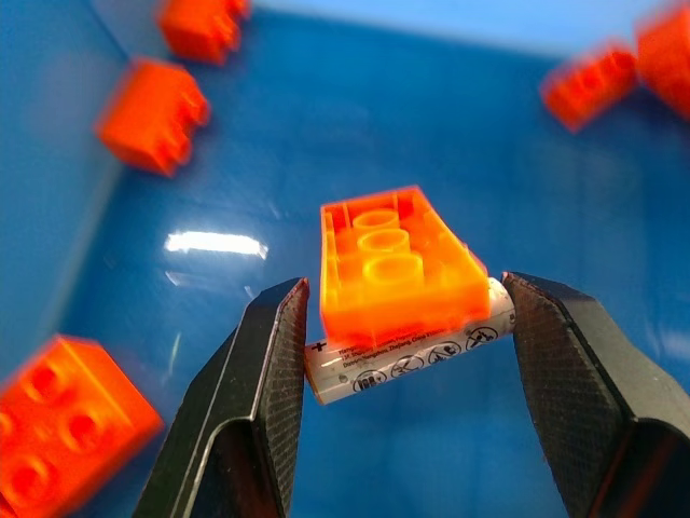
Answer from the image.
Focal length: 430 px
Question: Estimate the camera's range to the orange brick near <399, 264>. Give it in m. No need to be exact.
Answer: 0.09 metres.

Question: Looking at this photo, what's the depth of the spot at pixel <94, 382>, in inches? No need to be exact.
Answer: Estimated at 4 inches.

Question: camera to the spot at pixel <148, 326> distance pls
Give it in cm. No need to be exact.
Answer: Around 14 centimetres.

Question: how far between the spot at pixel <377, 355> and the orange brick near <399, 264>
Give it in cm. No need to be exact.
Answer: Estimated: 2 centimetres.

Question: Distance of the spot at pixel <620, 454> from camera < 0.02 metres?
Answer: No.

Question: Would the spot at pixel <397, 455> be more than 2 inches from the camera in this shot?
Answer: Yes.

